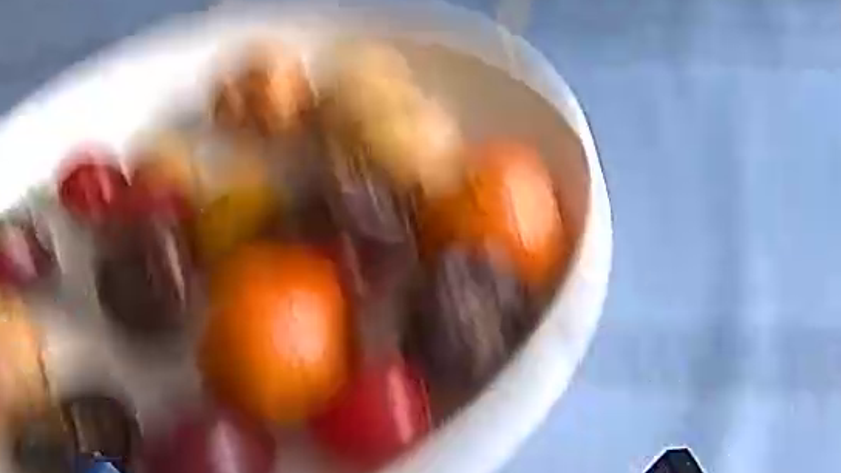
farther of the fruit at (274, 353) and the plate: The plate
